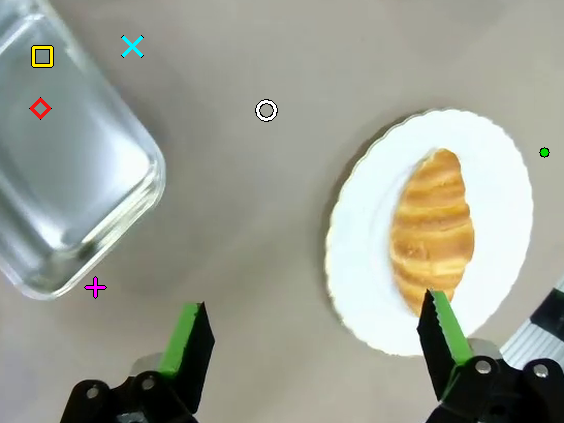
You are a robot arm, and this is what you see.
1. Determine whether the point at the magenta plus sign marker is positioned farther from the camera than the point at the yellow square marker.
Yes
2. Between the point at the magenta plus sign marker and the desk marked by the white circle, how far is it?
About 0.185 m
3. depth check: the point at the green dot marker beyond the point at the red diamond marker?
Yes
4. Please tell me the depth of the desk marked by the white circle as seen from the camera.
About 0.261 m
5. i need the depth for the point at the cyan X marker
About 0.230 m
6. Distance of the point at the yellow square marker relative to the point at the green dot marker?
About 0.467 m
